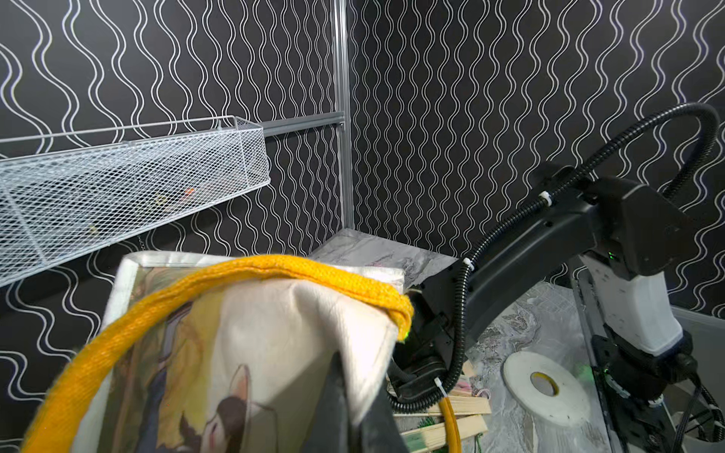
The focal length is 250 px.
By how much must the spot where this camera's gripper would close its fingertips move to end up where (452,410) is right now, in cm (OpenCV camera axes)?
(13.9, 21.6, 27.3)

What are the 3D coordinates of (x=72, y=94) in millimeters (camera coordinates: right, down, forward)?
(-402, -159, 356)

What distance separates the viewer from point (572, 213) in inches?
9.44

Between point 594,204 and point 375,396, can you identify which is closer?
point 375,396

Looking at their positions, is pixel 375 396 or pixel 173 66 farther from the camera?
pixel 173 66

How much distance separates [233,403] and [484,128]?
70.5 cm

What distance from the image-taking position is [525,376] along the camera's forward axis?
1.450ft

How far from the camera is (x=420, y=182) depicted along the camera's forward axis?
77.0 cm

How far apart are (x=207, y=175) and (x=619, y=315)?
58.8 centimetres

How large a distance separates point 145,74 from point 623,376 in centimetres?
90.0

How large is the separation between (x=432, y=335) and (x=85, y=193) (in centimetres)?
41.6

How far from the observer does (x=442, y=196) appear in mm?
746

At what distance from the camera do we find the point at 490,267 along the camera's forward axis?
0.248 m

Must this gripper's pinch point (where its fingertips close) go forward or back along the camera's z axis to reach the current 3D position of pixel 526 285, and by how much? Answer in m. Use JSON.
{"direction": "forward", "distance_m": 0.154}

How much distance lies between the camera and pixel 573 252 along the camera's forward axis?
245 mm

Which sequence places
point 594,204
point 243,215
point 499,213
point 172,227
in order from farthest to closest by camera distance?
point 499,213
point 243,215
point 172,227
point 594,204

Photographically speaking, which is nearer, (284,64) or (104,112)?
(104,112)

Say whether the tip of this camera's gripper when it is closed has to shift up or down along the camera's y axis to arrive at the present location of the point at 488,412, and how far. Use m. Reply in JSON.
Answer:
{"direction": "down", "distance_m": 0.230}

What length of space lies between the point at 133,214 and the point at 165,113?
0.208 meters

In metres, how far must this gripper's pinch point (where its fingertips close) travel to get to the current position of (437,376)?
0.186

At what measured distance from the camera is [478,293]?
24.5cm

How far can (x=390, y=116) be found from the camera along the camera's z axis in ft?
2.449

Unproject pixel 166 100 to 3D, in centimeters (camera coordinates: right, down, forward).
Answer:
(-33.5, -18.9, 44.5)

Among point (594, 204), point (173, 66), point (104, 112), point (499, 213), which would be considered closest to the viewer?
point (594, 204)

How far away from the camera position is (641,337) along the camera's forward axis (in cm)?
29.0

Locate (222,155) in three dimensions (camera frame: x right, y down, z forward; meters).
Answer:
(-0.225, -0.093, 0.424)

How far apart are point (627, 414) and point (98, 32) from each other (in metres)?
0.953
